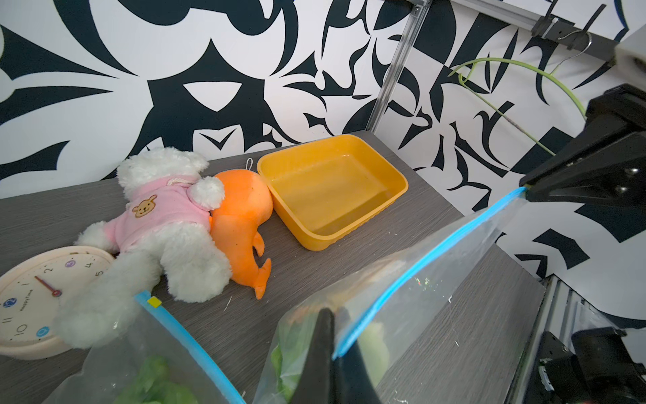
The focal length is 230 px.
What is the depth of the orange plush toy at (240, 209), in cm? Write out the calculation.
Real size ~ 18.8 cm
Edge pixels: (239, 284), (242, 169)
Size in pixels = sqrt((242 - 239)**2 + (284 - 169)**2) = 115 px
Distance = focal length * real size / size in pixels = 230 * 18.8 / 115 = 37.6 cm
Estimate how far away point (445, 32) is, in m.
0.664
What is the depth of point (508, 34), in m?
0.564
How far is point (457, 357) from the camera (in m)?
0.407
